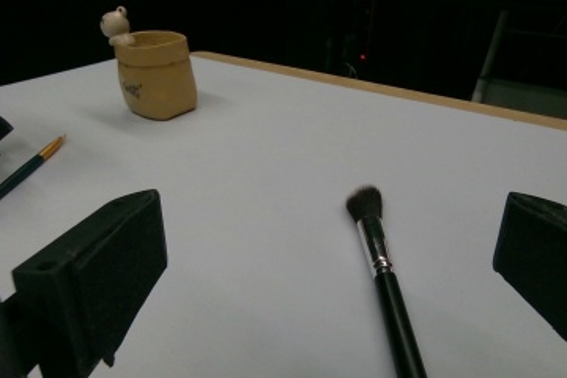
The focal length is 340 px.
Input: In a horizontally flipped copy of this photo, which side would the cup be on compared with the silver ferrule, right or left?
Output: right
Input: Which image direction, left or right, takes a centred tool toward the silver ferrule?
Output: right
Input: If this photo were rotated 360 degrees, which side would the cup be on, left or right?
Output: left
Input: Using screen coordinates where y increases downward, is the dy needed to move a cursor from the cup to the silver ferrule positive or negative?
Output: positive
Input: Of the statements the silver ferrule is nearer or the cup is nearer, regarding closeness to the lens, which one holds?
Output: the silver ferrule is nearer
